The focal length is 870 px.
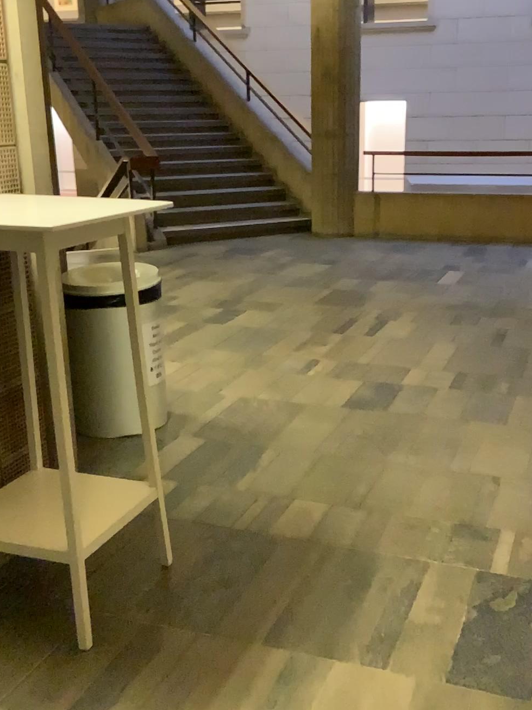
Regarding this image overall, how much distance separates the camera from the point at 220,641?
2445 mm

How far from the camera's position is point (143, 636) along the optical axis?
97.5 inches

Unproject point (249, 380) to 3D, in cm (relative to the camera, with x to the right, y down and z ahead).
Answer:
(-9, 14, 472)

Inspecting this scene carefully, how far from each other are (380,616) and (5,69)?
6.61 ft

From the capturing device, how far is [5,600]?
104 inches

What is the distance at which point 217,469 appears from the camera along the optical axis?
3.59 metres

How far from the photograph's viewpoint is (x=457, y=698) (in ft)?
7.08

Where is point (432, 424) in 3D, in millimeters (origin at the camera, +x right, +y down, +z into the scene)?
(778, 325, 4017)

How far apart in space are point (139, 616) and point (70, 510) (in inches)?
16.4

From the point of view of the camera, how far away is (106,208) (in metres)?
2.49

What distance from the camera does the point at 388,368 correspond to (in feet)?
16.0

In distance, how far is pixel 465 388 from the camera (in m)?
4.49

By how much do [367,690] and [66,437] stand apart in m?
1.02

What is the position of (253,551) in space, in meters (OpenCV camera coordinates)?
(-0.04, 0.66, 2.93)

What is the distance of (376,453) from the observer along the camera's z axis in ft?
12.2
